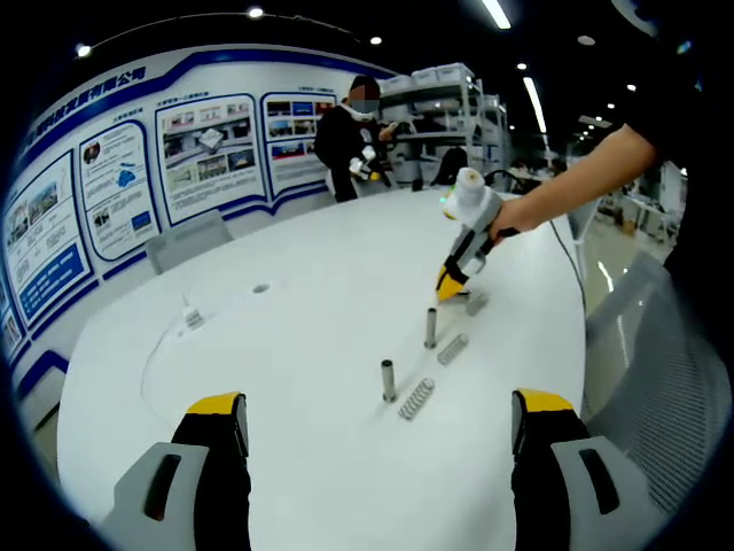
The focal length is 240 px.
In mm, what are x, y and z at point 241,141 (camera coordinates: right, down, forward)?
(-1209, -1261, 1691)

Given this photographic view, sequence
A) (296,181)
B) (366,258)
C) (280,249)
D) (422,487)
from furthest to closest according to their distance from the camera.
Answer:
(296,181) > (280,249) > (366,258) > (422,487)

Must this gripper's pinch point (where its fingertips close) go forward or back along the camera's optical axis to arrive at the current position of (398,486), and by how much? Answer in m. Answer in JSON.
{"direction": "forward", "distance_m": 0.042}

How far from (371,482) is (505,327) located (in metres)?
0.28

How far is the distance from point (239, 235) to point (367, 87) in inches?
65.72

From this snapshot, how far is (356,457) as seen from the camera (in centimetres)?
18.8

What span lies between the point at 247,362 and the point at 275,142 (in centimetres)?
234.0

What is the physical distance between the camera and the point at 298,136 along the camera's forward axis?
2.11m

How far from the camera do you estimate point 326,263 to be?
0.59m

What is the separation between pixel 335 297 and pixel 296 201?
2.24 meters

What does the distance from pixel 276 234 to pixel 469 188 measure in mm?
808

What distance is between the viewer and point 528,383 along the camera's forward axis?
0.759ft

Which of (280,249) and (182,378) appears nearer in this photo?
(182,378)

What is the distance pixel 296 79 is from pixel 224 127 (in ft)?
3.15

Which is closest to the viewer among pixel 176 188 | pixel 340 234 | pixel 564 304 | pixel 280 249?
pixel 564 304

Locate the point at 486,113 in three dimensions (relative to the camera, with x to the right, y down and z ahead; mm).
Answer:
(1465, -2201, 2372)

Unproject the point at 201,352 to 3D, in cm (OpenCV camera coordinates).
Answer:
(-29.4, 12.1, 32.1)

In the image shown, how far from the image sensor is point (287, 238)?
0.84 meters

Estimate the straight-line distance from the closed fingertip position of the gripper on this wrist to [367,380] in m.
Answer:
0.17

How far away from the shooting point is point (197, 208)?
5.220 feet

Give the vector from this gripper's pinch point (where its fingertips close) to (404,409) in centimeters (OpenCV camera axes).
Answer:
(2.7, 7.7, 11.5)

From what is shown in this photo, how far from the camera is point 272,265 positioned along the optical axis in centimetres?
61.2

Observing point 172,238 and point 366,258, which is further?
point 172,238

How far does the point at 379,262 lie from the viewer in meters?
0.57

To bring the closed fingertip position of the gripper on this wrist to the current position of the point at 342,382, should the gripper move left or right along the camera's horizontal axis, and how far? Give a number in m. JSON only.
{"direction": "left", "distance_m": 0.043}

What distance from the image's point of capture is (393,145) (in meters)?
2.48

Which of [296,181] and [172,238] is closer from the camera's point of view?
[172,238]
